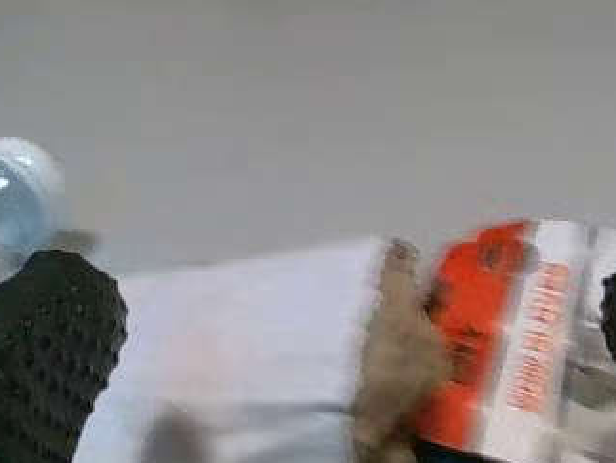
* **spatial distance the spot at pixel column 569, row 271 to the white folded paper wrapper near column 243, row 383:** 8.3 cm.
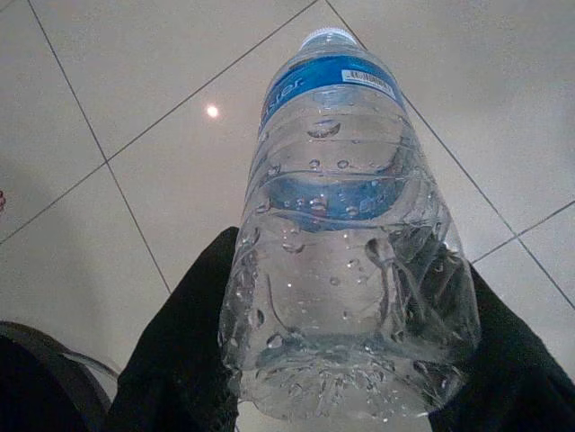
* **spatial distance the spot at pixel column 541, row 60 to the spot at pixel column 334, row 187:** 67.5 cm.
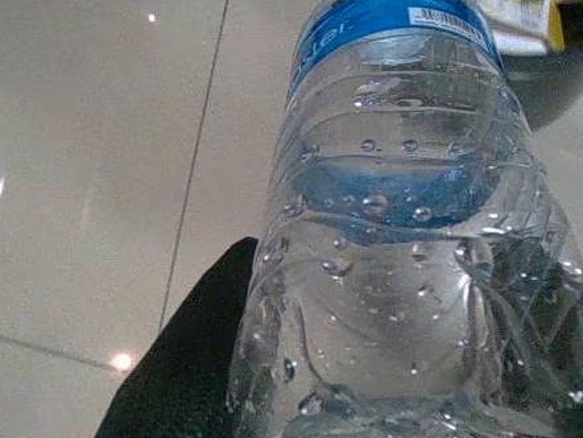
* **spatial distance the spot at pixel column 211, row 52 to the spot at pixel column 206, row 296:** 68.9 cm.
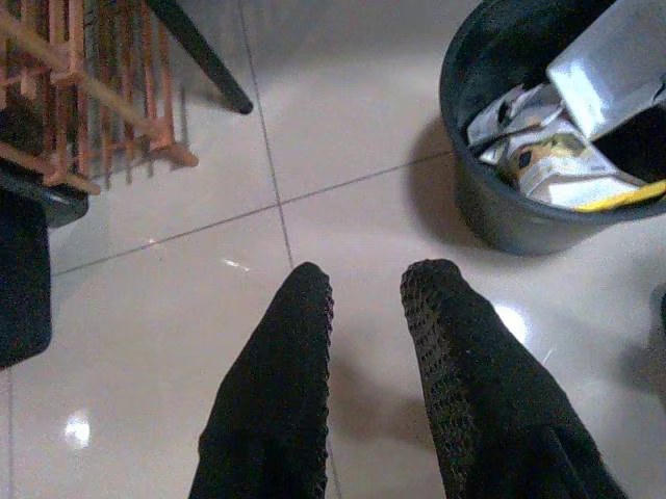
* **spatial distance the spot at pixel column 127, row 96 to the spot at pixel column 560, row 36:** 60.1 cm.
